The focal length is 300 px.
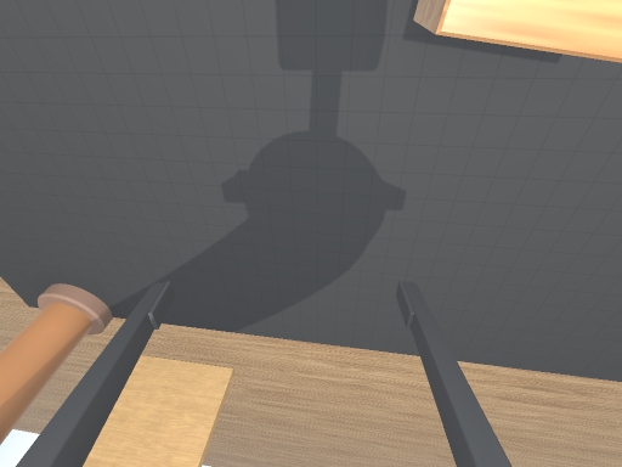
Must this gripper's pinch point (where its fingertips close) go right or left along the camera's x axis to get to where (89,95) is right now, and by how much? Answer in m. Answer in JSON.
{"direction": "left", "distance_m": 0.161}

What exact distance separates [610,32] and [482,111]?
92 millimetres

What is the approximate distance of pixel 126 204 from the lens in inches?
11.62

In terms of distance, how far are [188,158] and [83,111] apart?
3.44 inches

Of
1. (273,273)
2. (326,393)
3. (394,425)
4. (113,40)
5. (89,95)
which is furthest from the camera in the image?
(394,425)

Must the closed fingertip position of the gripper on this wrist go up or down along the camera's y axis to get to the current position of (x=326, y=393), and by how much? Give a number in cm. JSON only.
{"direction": "down", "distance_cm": 103.4}

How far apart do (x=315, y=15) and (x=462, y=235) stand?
0.654 feet

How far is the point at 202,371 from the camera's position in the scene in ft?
6.379

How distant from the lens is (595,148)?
201 millimetres

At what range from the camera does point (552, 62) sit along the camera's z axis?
17.6 centimetres

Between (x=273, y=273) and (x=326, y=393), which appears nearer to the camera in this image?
(x=273, y=273)

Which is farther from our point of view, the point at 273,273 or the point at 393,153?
the point at 273,273

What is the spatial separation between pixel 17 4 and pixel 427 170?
302 millimetres

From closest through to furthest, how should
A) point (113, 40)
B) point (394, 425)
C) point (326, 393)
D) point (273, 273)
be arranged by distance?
point (113, 40) < point (273, 273) < point (326, 393) < point (394, 425)

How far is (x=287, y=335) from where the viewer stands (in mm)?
395

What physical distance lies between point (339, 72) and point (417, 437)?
8.773ft

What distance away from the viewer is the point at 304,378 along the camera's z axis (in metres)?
1.907

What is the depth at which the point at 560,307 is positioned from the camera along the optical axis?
0.293m

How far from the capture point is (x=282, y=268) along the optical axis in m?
0.318

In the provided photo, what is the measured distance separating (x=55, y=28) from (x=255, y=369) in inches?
78.72

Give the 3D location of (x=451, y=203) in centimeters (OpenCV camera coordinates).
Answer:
(11.3, -2.4, 24.2)

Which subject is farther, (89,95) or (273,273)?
(273,273)

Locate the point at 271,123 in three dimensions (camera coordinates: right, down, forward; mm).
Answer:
(-29, -81, 223)

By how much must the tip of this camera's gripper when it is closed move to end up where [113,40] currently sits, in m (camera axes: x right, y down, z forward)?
(-0.124, -0.151, 0.094)

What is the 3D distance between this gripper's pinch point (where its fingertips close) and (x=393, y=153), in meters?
0.155

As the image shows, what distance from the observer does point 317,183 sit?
0.814 feet

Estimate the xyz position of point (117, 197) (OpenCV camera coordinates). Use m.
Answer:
(-0.187, -0.035, 0.291)
